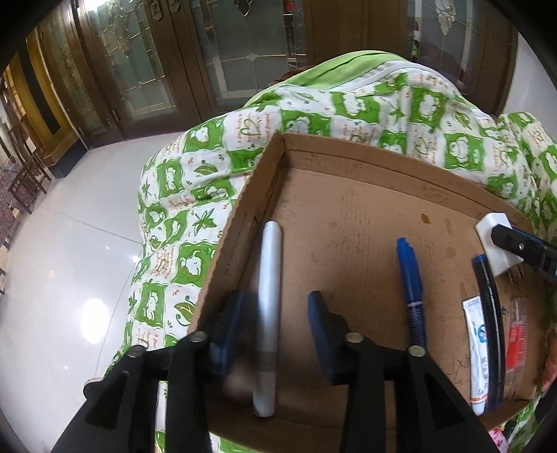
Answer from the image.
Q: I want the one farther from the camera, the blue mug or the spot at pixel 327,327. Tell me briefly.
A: This image doesn't seem to have a blue mug in it.
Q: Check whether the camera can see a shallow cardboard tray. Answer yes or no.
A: Yes
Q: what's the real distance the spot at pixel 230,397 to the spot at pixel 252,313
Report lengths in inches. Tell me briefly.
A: About 2.3 inches, straight-line.
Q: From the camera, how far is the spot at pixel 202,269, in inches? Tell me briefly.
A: The depth is 6.1 inches.
